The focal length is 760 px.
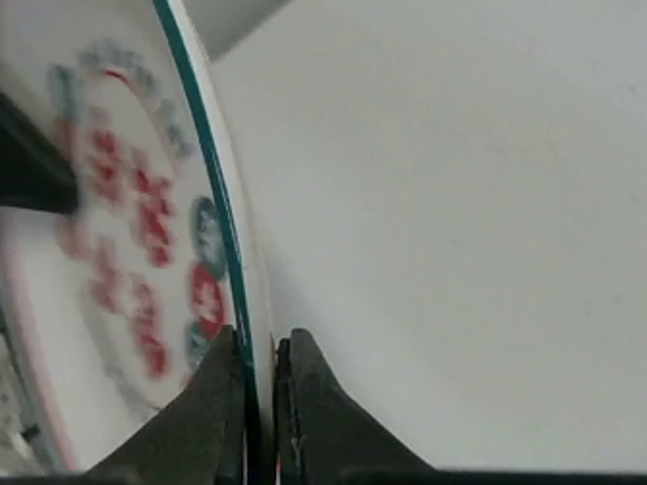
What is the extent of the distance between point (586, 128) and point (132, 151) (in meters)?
0.475

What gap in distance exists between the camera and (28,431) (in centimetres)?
62.6

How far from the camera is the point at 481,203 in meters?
0.588

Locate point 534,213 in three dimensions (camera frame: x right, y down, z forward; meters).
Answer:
(0.153, -0.021, 0.567)

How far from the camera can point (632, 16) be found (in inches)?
24.94

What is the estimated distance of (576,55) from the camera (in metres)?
0.633

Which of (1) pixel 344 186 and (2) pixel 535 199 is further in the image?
(1) pixel 344 186

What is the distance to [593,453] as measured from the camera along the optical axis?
1.545ft

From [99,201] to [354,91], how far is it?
20.15 inches

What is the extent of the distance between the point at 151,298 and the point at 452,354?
14.40 inches

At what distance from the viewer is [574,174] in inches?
22.58

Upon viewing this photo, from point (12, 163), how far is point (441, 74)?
19.92 inches

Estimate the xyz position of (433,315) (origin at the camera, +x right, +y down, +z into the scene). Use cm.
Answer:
(7.8, 5.3, 55.6)

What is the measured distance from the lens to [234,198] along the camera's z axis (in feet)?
0.391

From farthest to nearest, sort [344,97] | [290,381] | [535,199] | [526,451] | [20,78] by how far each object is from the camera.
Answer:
[344,97] > [535,199] > [526,451] > [20,78] > [290,381]

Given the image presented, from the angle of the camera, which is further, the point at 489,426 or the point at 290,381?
the point at 489,426

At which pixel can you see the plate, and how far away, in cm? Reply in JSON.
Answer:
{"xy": [107, 201], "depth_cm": 21.2}

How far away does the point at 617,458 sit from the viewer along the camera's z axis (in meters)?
0.465
